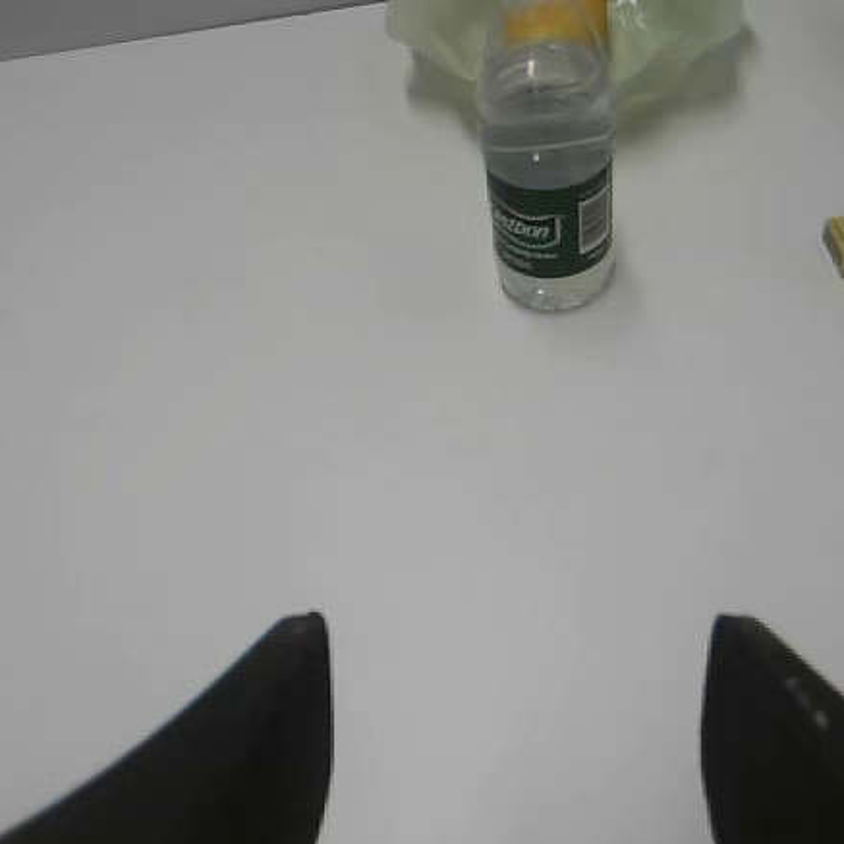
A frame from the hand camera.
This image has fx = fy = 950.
the bottle at x=545, y=87 relative to the jaws, all three axes please
A) right by 1.6 centimeters; down by 6.6 centimeters; forward by 30.7 centimeters
B) right by 1.6 centimeters; up by 6.6 centimeters; forward by 30.7 centimeters
=> B)
